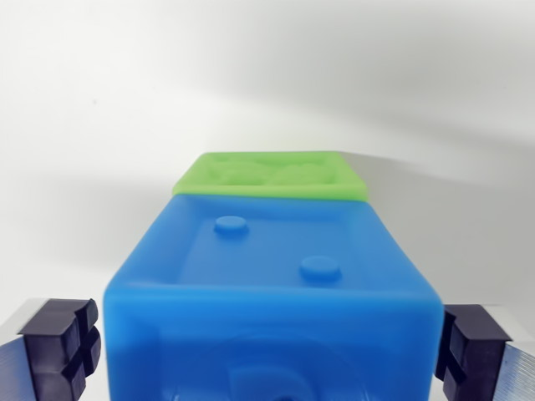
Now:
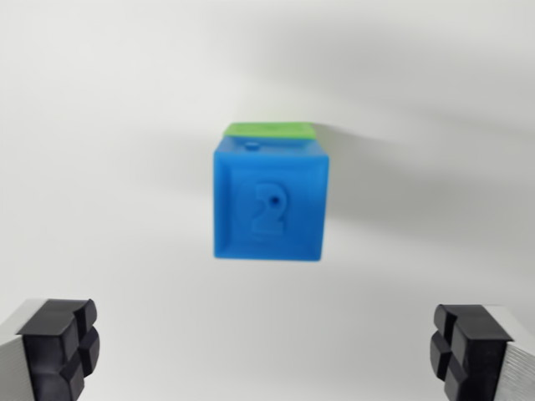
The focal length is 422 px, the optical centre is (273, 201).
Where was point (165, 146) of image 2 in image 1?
[86, 193]
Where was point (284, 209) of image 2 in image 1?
out of view
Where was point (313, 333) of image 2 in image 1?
out of view
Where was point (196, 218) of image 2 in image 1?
hidden
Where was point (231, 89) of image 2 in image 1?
[200, 94]
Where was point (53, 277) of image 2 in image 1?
out of view
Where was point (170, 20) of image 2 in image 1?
out of view
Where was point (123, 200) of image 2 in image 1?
[20, 282]
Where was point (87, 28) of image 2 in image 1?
out of view
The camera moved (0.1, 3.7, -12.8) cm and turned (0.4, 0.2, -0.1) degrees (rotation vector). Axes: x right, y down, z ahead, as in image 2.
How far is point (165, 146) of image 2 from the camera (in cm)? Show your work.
Same point in image 1: (86, 193)
Lens distortion: small
Corrected for the turn = (86, 193) rotated by (-0.4, -0.2, 0.1) degrees = (84, 196)
Parallax in x = 84 - 165 = -81 px
Pixels from centre = 84 - 273 = -189 px
Depth = (focal length * move right - pixels from centre * move ahead) / parallax = (422 * 0.1 - (-189) * (-12.8)) / (-81) = (42.2 - 2419.2) / (-81) = -2377 / (-81) = 29.3 cm
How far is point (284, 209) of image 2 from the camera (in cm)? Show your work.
Same point in image 1: out of view, so can't triangulate
Estimated depth ≈ 20.1 cm
